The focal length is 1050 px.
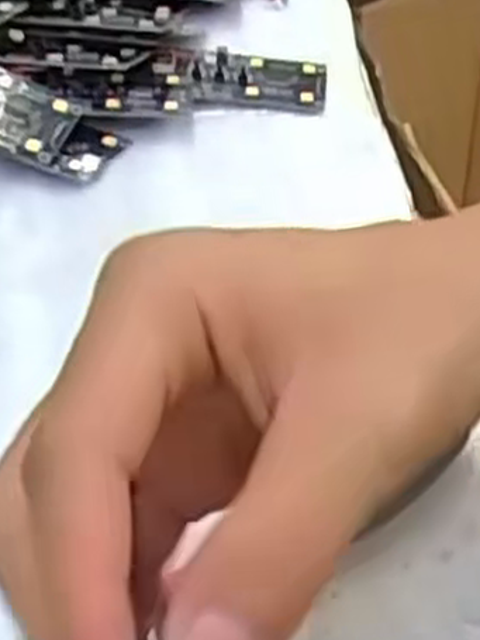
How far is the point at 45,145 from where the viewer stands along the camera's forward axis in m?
0.45

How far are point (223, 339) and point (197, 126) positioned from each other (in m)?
0.30

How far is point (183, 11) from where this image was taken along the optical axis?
0.55 m

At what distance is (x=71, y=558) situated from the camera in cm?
17.1

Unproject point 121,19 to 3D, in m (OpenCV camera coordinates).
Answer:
(-0.054, -0.138, 0.518)

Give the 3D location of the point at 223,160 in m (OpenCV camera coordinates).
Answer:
(-0.007, -0.069, 0.481)

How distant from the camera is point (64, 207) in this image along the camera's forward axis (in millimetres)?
436

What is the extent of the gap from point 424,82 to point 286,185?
0.35m

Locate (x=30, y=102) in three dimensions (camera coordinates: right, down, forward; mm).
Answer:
(-87, -89, 463)

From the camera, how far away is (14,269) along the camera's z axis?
40.4cm

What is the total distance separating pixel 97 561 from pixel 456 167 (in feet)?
2.45

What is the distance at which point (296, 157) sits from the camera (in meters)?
0.49

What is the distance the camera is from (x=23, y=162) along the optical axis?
449 mm

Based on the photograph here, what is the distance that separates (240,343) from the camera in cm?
19.8

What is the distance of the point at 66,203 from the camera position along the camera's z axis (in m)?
0.44

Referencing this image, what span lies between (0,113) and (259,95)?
11.8 centimetres

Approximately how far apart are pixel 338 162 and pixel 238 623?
34.9 centimetres
